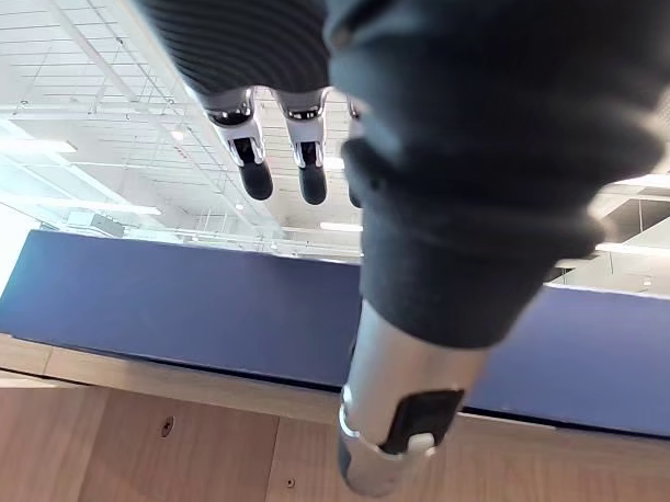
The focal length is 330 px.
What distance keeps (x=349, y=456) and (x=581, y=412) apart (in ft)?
0.21

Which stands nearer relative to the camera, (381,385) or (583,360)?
(381,385)

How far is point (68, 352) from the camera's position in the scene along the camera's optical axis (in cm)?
14.3

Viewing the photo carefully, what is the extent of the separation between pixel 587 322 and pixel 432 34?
0.09 metres

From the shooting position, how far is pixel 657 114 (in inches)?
1.88

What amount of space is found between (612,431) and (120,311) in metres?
0.17

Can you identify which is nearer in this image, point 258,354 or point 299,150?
point 258,354

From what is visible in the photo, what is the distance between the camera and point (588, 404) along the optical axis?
0.09m

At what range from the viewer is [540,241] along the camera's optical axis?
0.05 m

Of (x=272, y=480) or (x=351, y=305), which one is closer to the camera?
(x=351, y=305)

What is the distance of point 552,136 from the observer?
4.5 centimetres

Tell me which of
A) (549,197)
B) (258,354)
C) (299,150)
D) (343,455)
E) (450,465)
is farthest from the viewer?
(450,465)

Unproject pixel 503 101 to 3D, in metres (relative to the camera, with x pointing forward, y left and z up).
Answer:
(0.044, -0.023, 0.020)

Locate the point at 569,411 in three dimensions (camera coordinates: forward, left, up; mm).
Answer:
(85, -63, -43)

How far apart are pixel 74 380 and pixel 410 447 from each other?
0.16m

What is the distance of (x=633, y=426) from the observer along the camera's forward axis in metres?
0.08

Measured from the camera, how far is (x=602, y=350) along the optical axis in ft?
0.30

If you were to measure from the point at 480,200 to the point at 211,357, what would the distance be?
115mm

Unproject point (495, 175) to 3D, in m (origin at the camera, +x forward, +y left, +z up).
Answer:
(0.048, -0.024, 0.011)

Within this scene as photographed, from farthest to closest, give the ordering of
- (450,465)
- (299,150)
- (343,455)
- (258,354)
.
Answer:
1. (450,465)
2. (299,150)
3. (258,354)
4. (343,455)

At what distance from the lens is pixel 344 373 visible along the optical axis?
9.7 centimetres

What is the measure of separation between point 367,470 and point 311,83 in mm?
92

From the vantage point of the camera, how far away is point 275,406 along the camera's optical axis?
14.5 centimetres
